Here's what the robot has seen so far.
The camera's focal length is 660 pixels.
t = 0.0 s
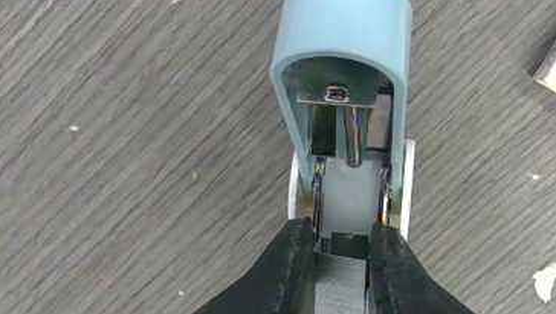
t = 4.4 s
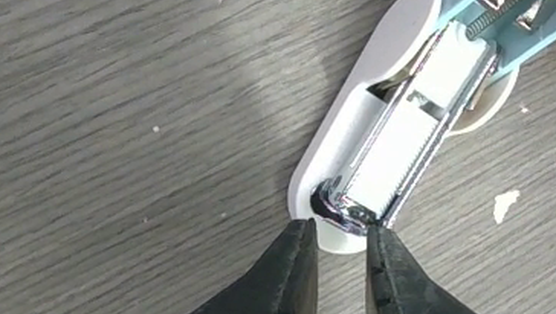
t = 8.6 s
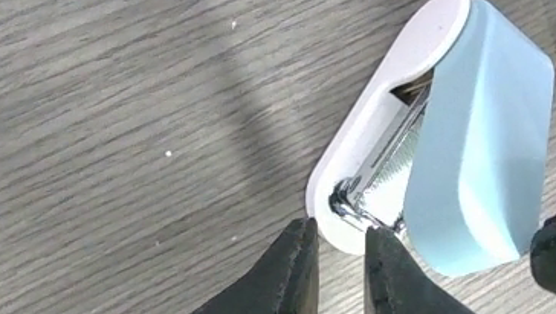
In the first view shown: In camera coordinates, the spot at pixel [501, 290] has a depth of 16 cm.
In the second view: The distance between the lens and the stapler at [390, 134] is 15 cm.
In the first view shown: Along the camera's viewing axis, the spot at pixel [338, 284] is 14 cm out.
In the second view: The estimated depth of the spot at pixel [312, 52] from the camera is 16 cm.
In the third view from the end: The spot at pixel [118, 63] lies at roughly 18 cm from the camera.
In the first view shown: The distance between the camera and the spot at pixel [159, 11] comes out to 17 cm.
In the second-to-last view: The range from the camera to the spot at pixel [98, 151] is 15 cm.
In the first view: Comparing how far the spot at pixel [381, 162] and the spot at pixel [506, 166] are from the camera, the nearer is the spot at pixel [381, 162].
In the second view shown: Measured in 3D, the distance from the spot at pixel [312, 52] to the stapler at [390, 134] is 3 cm.
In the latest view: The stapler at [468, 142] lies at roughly 12 cm from the camera.
